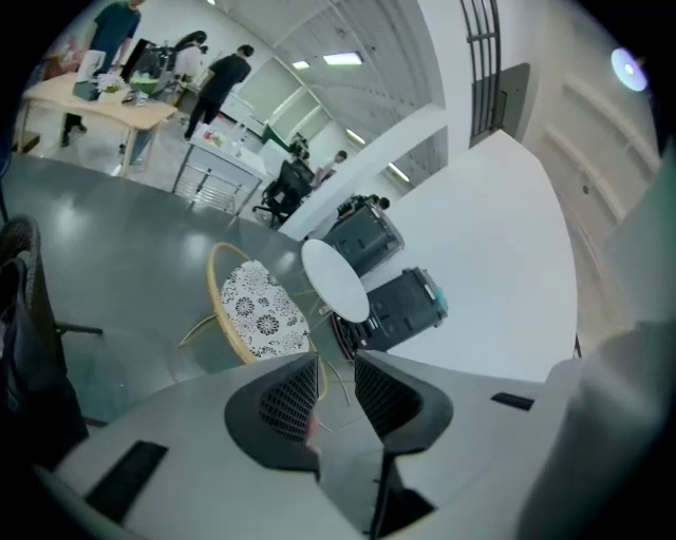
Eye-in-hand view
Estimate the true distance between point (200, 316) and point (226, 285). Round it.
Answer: About 53 cm.
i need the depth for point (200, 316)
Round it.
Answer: About 68 cm.
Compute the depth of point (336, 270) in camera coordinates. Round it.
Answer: About 81 cm.
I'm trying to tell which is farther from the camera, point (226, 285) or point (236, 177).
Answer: Point (236, 177).
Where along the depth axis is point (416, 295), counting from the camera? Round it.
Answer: About 126 cm.
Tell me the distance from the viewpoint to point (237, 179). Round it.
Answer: About 118 cm.
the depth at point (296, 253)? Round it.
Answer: About 193 cm.
